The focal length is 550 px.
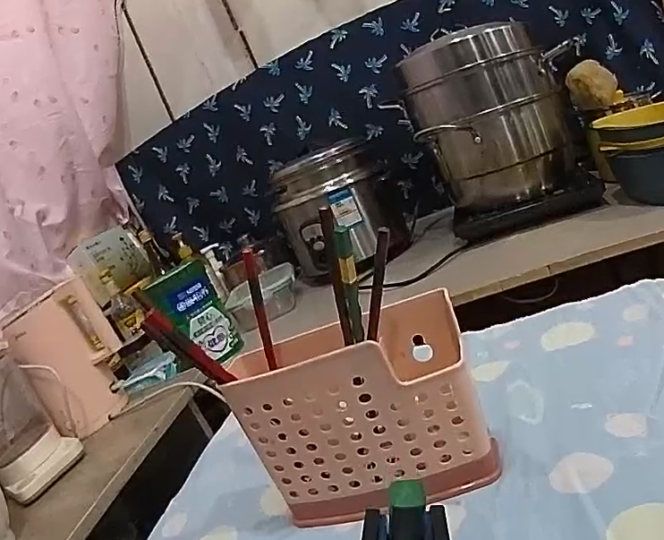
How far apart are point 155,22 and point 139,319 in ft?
2.855

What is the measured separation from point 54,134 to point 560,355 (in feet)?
4.108

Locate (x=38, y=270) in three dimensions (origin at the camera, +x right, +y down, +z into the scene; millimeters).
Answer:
(-672, -32, 1153)

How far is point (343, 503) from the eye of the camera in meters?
0.422

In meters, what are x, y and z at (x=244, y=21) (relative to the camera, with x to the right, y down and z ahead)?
(-0.250, -0.688, 1.402)

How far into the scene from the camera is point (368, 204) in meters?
1.111

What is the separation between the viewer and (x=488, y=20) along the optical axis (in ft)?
3.833

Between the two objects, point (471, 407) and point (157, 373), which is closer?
point (471, 407)

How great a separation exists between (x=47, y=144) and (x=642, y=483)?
1380 mm

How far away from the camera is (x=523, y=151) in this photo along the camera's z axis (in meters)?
0.904

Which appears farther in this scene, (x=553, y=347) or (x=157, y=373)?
(x=157, y=373)

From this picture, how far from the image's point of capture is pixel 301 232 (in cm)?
112.3

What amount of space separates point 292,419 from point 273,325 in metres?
0.660

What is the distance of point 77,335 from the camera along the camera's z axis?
87.2 centimetres

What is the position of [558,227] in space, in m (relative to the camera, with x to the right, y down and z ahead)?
(0.371, -0.081, 0.871)

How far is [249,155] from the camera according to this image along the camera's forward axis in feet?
4.615

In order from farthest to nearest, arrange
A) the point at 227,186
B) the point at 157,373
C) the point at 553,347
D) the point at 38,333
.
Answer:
1. the point at 227,186
2. the point at 157,373
3. the point at 38,333
4. the point at 553,347

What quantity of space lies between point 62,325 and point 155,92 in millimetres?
891

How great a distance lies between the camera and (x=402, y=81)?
0.988 meters

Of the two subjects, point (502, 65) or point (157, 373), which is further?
point (157, 373)

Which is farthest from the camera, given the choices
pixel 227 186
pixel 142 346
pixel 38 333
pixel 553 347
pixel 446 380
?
pixel 227 186

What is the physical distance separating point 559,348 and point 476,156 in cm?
47.1

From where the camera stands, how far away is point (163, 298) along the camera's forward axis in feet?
3.034
